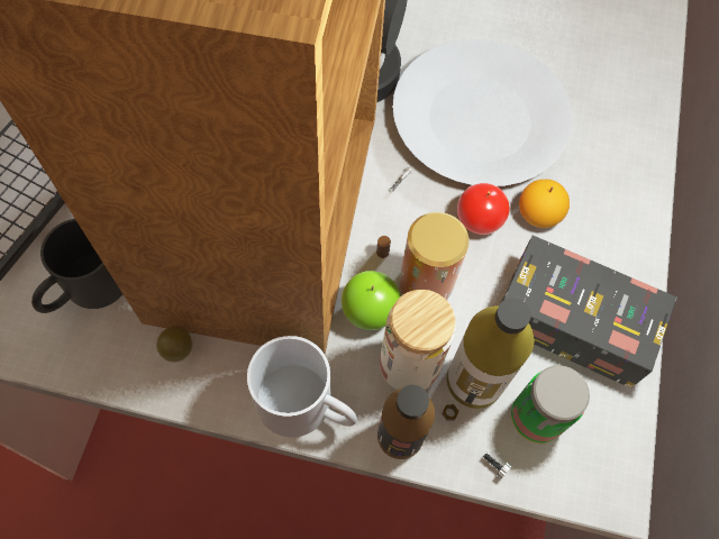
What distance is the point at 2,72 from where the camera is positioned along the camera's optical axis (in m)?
0.478

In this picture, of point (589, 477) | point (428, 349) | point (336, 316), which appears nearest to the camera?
point (428, 349)

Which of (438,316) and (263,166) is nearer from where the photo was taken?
(263,166)

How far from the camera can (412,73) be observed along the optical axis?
1027 mm

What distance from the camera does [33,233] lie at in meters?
0.917

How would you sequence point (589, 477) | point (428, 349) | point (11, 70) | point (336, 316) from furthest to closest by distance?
point (336, 316) → point (589, 477) → point (428, 349) → point (11, 70)

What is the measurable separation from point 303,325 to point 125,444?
1115 mm

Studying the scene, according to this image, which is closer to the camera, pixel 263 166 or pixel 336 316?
pixel 263 166

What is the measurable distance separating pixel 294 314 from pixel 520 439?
11.49 inches

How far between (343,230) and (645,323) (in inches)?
14.27

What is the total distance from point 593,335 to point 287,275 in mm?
357

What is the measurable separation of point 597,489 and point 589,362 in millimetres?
138

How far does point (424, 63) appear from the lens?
1.036 m

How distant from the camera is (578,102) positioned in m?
1.041

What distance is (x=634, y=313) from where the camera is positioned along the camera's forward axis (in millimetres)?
840

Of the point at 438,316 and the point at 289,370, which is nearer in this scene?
the point at 438,316

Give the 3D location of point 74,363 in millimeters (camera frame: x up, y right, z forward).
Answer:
(-106, -323, 863)

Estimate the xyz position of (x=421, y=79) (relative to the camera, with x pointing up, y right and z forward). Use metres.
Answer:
(0.258, 0.085, 1.032)

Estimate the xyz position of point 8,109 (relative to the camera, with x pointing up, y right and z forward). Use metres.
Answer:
(0.109, -0.239, 0.516)

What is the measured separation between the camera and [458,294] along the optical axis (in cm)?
91.4

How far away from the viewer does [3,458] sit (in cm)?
171.5

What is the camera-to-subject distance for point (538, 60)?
104.0 cm

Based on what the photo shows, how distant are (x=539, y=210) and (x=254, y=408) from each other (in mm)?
408
